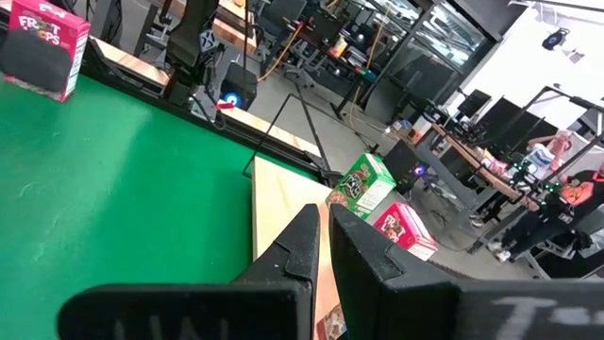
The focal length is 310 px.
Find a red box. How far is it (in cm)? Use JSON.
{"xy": [399, 223], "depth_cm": 41.0}
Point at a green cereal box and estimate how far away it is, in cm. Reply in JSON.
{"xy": [363, 188], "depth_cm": 49.9}
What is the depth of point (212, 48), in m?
0.562
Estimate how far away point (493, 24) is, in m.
4.491
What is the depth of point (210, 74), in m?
0.588
